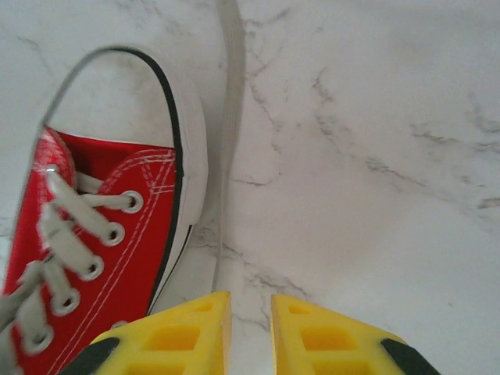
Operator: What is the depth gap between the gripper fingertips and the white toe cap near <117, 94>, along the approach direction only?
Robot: 67mm
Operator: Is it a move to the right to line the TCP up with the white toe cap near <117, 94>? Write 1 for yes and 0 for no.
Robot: 0
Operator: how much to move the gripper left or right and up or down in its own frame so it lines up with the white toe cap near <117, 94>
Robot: left by 58mm / up by 54mm
